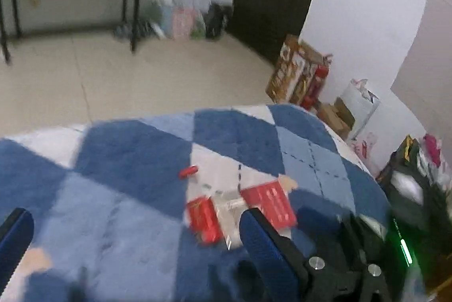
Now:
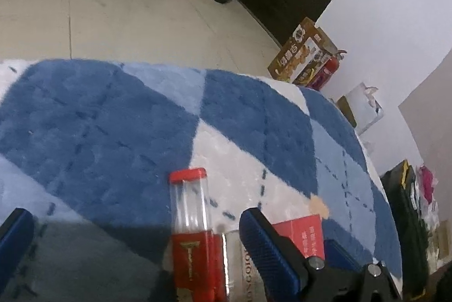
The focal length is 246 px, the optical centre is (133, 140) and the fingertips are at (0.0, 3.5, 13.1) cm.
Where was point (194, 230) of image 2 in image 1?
[196, 198]
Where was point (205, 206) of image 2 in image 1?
[202, 188]
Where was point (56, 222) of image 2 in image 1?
[123, 206]
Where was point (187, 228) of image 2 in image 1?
[192, 198]
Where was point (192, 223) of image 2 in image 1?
[194, 195]
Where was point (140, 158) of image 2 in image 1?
[161, 168]
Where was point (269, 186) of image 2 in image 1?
[244, 174]
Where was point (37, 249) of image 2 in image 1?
[113, 222]
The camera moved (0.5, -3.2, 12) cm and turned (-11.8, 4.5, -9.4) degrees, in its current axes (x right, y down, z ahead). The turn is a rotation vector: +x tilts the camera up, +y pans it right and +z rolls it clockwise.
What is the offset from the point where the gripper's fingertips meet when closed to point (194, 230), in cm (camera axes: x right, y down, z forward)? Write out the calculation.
In image 1: (196, 198)
Lens distortion: small
With the camera's turn undone = (196, 198) rotated by (11.8, -4.5, 9.4) degrees = (169, 153)
Disparity in y = 153 - 230 = -77 px
Pixels from centre = 153 - 140 = 13 px
Depth = (focal length * move down - pixels from centre * move ahead) / disparity = (246 * (-3.2) - 13 * 12) / (-77) = (-787.2 - 156) / (-77) = -943.2 / (-77) = 12.2 cm
Right of the camera ≈ 3.2 cm
Down from the camera ≈ 4.8 cm
From the fingertips = (right, down, depth) - fingertips = (3.2, 4.8, 12.2) - (0.0, 3.5, 13.1) = (3.2, 1.3, -0.9) cm
Between the fingers? maybe
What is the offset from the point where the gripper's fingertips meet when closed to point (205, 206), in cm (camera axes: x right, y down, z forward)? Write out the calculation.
In image 1: (202, 188)
Lens distortion: small
With the camera's turn undone = (202, 188) rotated by (11.8, -4.5, 9.4) degrees = (176, 145)
Disparity in y = 145 - 206 = -61 px
Pixels from centre = 145 - 140 = 5 px
Depth = (focal length * move down - pixels from centre * move ahead) / disparity = (246 * (-3.2) - 5 * 12) / (-61) = (-787.2 - 60) / (-61) = -847.2 / (-61) = 13.9 cm
Right of the camera ≈ 4.3 cm
Down from the camera ≈ 3.9 cm
From the fingertips = (right, down, depth) - fingertips = (4.3, 3.9, 13.9) - (0.0, 3.5, 13.1) = (4.3, 0.4, 0.8) cm
Between the fingers? maybe
